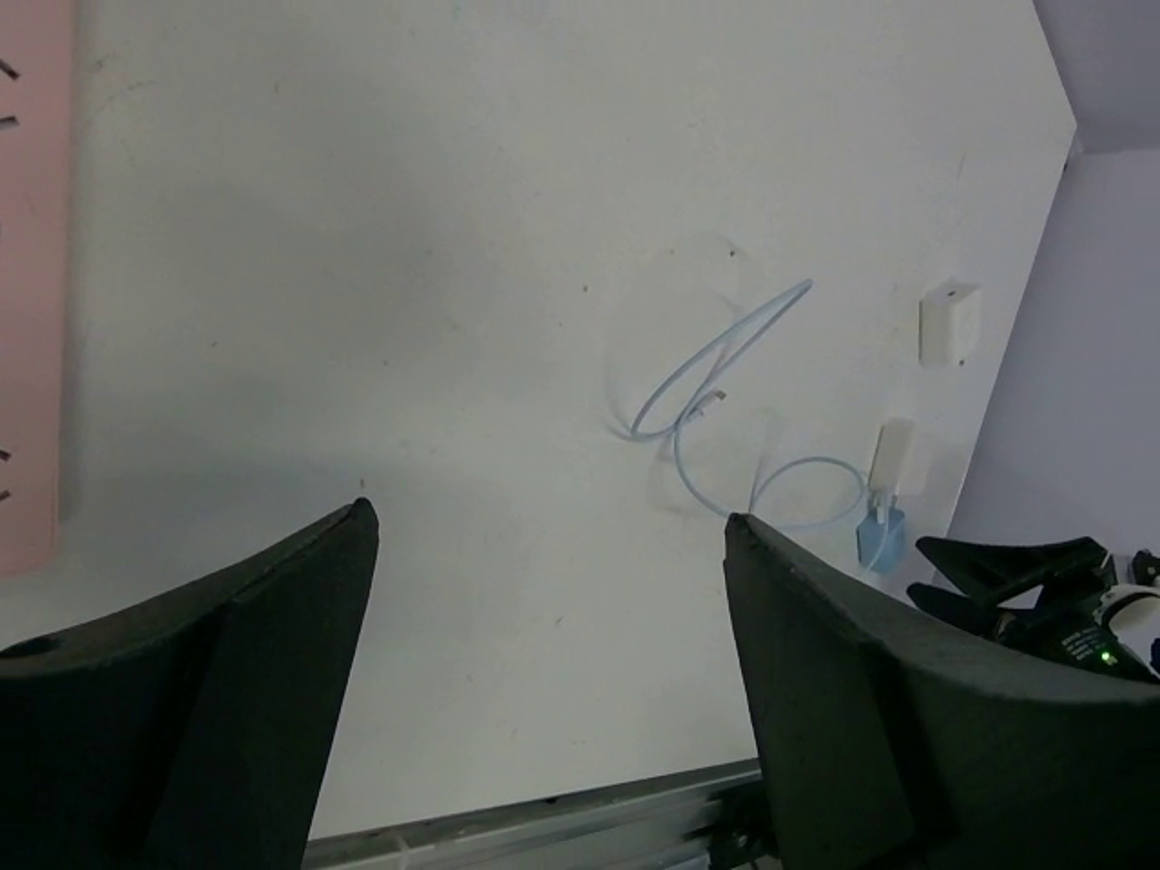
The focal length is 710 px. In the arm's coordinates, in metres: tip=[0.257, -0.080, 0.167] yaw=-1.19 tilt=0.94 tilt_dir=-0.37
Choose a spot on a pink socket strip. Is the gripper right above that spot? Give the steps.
Pink socket strip: pixel (42, 49)
Going straight down, the gripper lands at: (274, 407)
Gap right in the image ≈ -0.058 m
Gap up in the image ≈ 0.104 m
Image right, in the arm's axes = (cos(yaw), sin(yaw)) = (cos(-1.19), sin(-1.19)) = (0.372, -0.928)
Image up, in the arm's axes = (-sin(yaw), cos(yaw)) = (0.928, 0.372)
Move = gap right * image right + gap up * image up = -0.058 * (0.372, -0.928) + 0.104 * (0.928, 0.372) = (0.075, 0.093) m
New position = tip + move = (0.257, -0.080) + (0.075, 0.093) = (0.332, 0.013) m
Distance to move = sqrt(0.075^2 + 0.093^2) = 0.119 m
Lined up (within 0.02 m)? 0.119 >= 0.02, so no
